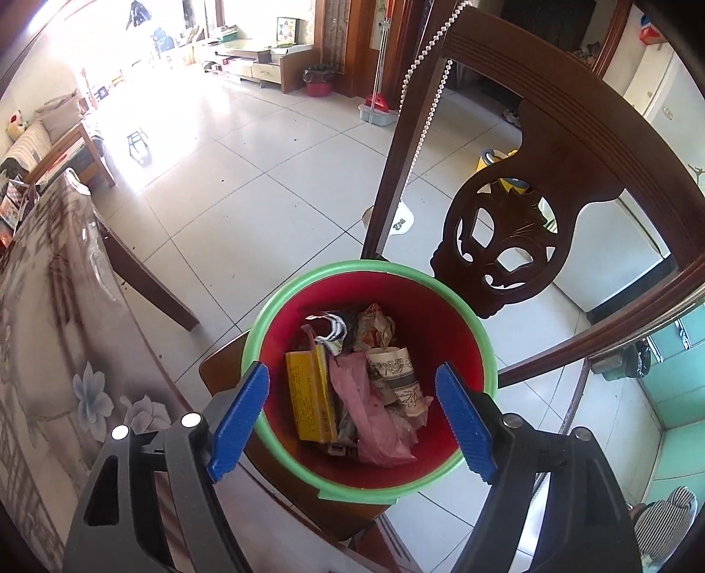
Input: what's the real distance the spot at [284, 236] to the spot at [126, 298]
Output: roughly 80.7 centimetres
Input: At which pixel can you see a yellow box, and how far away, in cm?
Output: [308, 396], 30.4 centimetres
